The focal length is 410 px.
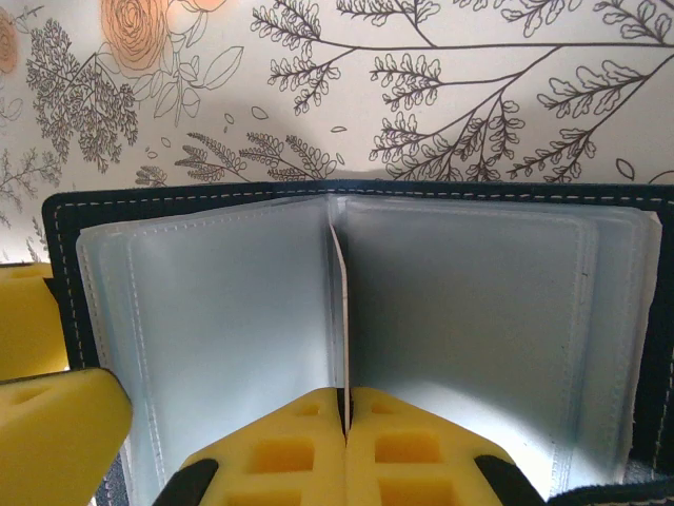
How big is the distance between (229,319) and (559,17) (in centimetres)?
9.6

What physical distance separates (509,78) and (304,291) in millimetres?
70

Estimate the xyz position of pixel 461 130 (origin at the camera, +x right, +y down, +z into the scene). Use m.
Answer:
(0.029, -0.029, 0.098)

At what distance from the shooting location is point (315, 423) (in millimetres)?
73

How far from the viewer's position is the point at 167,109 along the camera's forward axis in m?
0.149

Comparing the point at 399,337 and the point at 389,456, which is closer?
the point at 389,456

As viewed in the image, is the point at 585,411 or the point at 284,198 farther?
the point at 284,198

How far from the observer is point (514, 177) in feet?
0.309

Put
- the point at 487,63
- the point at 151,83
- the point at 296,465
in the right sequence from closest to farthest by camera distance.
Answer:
the point at 296,465 → the point at 487,63 → the point at 151,83

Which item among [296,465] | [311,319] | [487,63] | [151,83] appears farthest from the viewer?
[151,83]

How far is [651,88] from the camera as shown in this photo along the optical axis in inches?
3.07

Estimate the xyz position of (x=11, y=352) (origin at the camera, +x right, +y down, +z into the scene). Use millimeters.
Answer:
(-110, 33, 135)

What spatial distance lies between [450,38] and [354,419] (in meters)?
0.085

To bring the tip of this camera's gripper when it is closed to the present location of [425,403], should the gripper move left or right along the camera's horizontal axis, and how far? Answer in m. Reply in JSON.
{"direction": "right", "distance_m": 0.021}

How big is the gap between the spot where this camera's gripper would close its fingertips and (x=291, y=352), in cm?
2.4

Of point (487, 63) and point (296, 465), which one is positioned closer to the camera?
point (296, 465)

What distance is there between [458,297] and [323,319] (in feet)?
0.127

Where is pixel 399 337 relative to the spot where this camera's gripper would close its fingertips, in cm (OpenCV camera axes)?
(1.4, -1.4, 1.3)

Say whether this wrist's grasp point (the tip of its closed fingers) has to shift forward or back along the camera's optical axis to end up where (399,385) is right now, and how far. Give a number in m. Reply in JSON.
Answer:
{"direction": "forward", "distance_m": 0.018}

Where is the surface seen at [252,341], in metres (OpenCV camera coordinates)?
(-0.022, 0.022, 0.102)

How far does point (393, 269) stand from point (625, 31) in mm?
67

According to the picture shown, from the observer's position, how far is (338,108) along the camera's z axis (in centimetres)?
11.3

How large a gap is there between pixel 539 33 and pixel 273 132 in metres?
0.076

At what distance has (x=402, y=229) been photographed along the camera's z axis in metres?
0.100

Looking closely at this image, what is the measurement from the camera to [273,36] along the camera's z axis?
0.119m

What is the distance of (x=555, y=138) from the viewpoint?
3.47 inches

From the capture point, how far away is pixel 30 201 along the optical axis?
0.223 m
